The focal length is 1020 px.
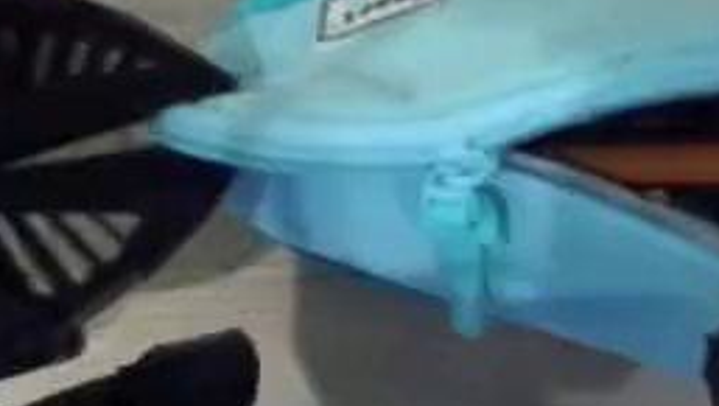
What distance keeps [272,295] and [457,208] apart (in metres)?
0.12

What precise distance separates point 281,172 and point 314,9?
58mm

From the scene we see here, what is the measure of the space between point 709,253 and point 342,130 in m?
0.08

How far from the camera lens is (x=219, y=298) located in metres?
0.32

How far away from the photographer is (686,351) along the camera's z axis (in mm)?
201

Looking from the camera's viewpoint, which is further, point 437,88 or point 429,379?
point 429,379

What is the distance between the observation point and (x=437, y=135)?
195 mm

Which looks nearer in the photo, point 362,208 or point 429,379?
point 362,208

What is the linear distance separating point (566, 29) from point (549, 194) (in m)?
0.04

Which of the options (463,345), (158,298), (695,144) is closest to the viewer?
(695,144)

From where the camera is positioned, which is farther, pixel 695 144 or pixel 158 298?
pixel 158 298

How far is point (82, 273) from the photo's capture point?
0.702 feet

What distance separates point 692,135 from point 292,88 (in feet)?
0.30

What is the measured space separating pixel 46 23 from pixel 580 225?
0.12 metres

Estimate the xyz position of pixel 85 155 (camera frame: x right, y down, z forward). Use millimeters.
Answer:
(-56, -9, 219)

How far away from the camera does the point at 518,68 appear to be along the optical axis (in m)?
0.20

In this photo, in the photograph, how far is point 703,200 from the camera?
241 mm

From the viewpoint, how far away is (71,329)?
0.20 m

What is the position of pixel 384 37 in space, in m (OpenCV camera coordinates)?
(0.006, -0.037, 0.236)

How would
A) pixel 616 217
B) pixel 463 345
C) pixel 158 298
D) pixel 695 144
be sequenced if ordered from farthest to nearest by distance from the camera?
pixel 158 298 → pixel 463 345 → pixel 695 144 → pixel 616 217

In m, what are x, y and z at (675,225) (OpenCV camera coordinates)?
(0.064, 0.004, 0.203)

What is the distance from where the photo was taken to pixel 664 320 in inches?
8.02

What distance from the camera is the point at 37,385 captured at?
331mm
